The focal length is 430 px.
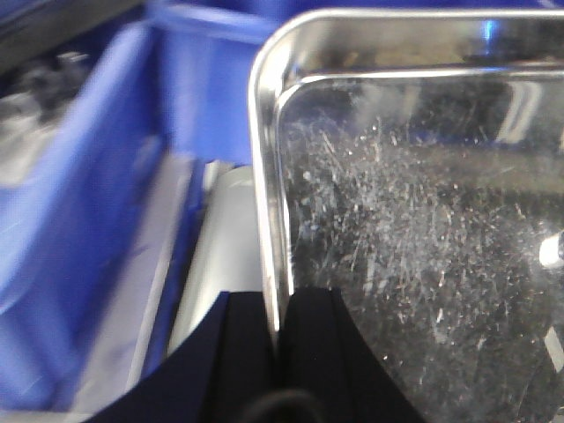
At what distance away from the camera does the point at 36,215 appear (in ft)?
0.766

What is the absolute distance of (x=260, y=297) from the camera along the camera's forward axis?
0.360 ft

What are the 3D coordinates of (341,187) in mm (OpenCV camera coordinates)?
(30, -2, 183)

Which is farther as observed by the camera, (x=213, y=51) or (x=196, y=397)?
(x=213, y=51)

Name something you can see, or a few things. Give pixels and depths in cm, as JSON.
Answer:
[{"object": "blue bin", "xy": [80, 176], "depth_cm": 28.8}, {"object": "silver tray", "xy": [423, 221], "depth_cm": 17.8}]

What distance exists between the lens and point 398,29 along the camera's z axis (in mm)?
190

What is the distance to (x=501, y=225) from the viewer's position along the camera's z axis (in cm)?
17.9

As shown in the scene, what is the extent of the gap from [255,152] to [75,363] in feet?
0.797

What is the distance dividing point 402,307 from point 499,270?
0.142 ft

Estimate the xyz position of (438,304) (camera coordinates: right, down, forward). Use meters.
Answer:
(0.063, 0.042, 0.163)

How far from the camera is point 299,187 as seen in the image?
0.592 feet

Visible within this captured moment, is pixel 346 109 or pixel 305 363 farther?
pixel 346 109

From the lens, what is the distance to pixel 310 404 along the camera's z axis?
7.4 cm

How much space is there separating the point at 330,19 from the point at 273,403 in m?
0.151

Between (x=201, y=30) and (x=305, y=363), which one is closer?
(x=305, y=363)

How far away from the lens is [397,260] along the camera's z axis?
17.1 cm

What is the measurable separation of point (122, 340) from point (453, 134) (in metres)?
0.281

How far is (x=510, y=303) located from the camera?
0.544 ft
